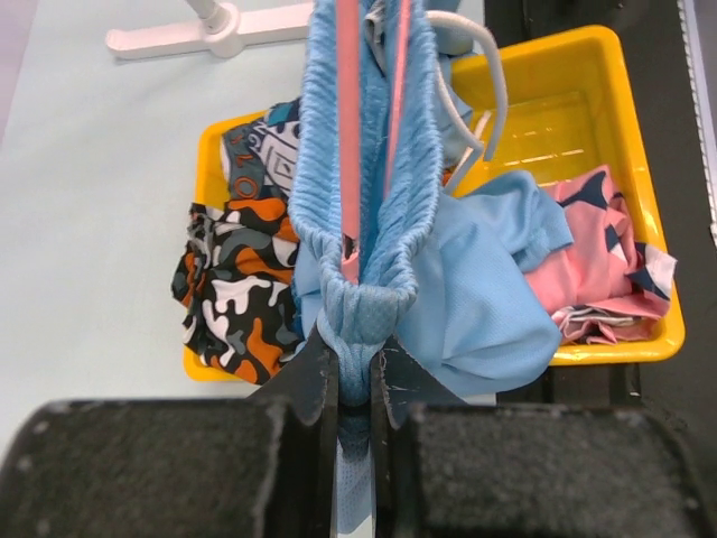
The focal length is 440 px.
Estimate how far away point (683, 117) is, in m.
0.35
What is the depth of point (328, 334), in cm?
10.9
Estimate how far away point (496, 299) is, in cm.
26.1
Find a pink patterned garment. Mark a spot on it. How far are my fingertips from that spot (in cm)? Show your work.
Where the fingertips would meet: at (356, 324), depth ≈ 14.9 cm
Pink patterned garment: at (603, 286), depth ≈ 27.9 cm
Forward = object depth - fingertip depth = 27.9 - 14.9 = 13.0 cm
Right of the fingertips ≈ 15.7 cm
Down from the fingertips ≈ -0.9 cm
Straight-line distance = √(forward² + right² + down²) = √(13.0² + 15.7² + (-0.9)²) = 20.4 cm
